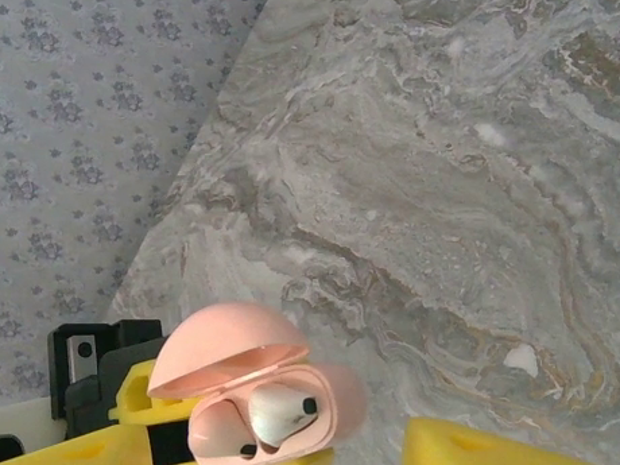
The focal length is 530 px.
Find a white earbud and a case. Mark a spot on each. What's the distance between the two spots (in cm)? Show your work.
White earbud: pixel (276, 415), depth ≈ 12.0 cm
Case: pixel (229, 334), depth ≈ 12.2 cm
Offset in the image plane ≈ 2.1 cm
Depth offset = 12.2 - 12.0 = 0.2 cm
Distance = sqrt(offset in the image plane^2 + depth offset^2) = sqrt(2.1^2 + 0.2^2) = 2.1 cm
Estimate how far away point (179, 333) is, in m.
0.130
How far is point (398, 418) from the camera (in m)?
0.366
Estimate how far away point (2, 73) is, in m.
0.627
